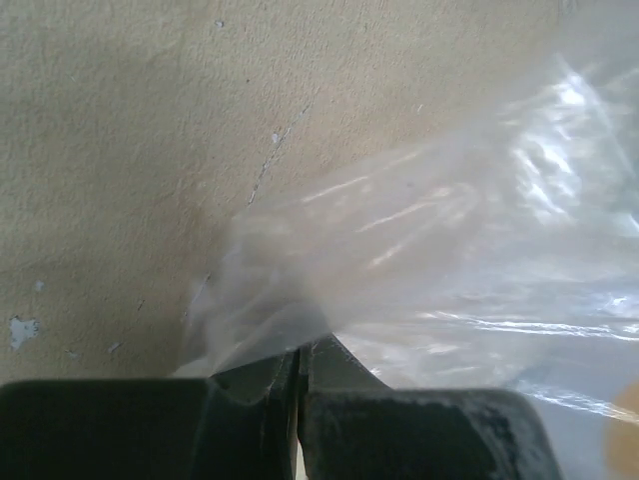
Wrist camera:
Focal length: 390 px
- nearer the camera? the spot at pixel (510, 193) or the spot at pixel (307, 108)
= spot at pixel (307, 108)
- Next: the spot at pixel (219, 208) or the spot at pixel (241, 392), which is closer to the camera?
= spot at pixel (241, 392)
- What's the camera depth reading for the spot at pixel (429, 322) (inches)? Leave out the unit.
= 8.2
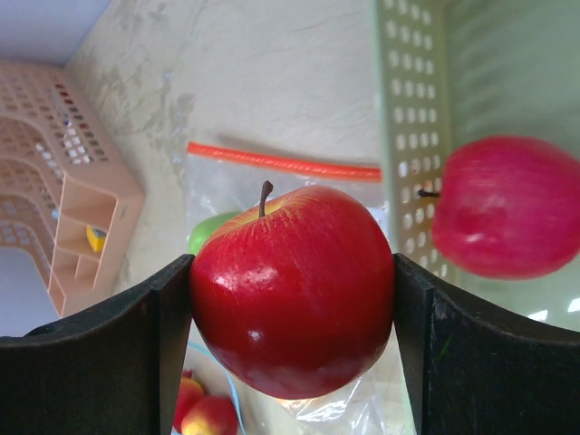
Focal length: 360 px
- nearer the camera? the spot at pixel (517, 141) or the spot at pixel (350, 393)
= spot at pixel (517, 141)
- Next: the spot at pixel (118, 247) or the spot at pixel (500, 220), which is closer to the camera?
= spot at pixel (500, 220)
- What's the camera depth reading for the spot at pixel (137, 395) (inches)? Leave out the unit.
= 3.4
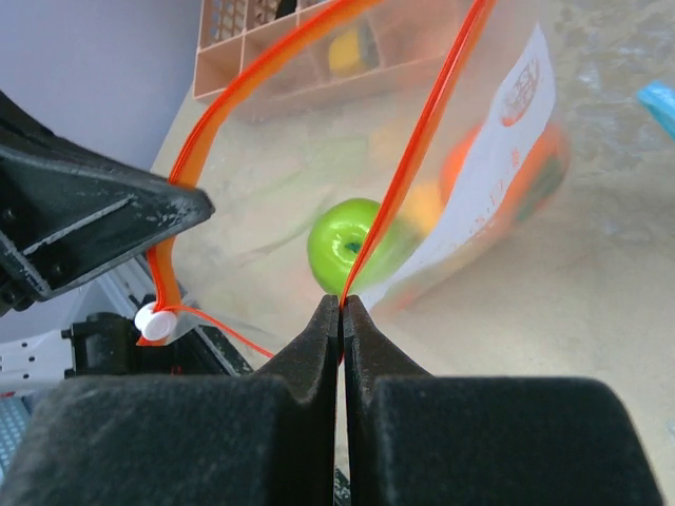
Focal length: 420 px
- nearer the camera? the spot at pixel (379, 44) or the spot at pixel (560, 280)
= spot at pixel (560, 280)
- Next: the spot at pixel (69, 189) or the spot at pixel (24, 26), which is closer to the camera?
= spot at pixel (69, 189)
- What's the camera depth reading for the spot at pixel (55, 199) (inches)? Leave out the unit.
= 7.1
